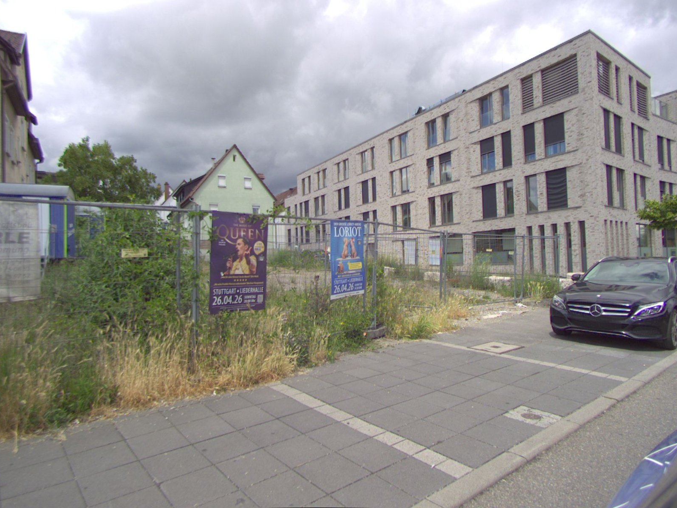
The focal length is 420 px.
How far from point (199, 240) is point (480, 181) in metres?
32.3

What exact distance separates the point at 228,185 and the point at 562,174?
2615 centimetres

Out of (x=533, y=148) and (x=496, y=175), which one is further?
(x=496, y=175)

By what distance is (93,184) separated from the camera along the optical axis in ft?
132

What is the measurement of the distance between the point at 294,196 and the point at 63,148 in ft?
103

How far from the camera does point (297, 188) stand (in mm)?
61913

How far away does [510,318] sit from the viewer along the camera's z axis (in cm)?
993

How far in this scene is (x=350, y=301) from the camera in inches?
306

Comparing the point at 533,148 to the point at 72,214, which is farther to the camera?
the point at 533,148

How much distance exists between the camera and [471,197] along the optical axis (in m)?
33.5

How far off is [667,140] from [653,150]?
3.39 m

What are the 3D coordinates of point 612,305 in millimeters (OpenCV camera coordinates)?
(4471, 798, 7079)

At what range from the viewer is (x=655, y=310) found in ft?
22.3

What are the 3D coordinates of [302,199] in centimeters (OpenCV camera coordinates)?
(-532, -764, 6070)

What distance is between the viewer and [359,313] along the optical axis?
281 inches

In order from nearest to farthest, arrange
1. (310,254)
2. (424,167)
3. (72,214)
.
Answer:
(310,254)
(72,214)
(424,167)

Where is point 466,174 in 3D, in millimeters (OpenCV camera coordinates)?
(10175, -6122, 33942)

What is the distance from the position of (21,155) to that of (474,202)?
29.6 m

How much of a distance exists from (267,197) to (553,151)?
23.6 meters

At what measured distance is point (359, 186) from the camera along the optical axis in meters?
47.5

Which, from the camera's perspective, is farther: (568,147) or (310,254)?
(568,147)

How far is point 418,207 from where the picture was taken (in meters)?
38.9

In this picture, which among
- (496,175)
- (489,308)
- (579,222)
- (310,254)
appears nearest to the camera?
(310,254)
